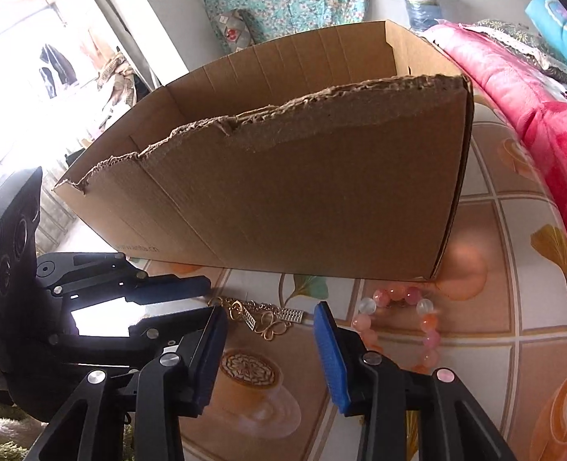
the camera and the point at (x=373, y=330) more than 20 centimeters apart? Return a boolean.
false
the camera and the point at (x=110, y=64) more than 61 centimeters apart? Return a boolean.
true
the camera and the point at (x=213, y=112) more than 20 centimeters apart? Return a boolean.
true
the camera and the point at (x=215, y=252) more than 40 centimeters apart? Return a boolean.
false
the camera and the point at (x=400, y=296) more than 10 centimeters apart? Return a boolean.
true
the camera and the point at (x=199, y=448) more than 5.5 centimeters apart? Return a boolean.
true
